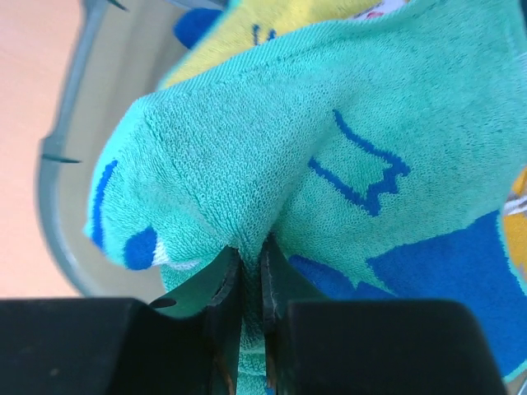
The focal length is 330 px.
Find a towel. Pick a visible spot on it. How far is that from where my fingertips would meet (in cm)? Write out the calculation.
Where the fingertips would meet: pixel (253, 242), depth ≈ 14.9 cm
Towel: pixel (350, 139), depth ≈ 16.2 cm
Ahead = object depth - fingertip depth = 16.2 - 14.9 = 1.3 cm
Right of the fingertips ≈ 4.8 cm
Down from the fingertips ≈ -4.9 cm
Total distance = √(ahead² + right² + down²) = √(1.3² + 4.8² + (-4.9)²) = 7.0 cm
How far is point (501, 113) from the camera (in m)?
0.173
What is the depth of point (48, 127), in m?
0.289
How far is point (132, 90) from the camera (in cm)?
26.9
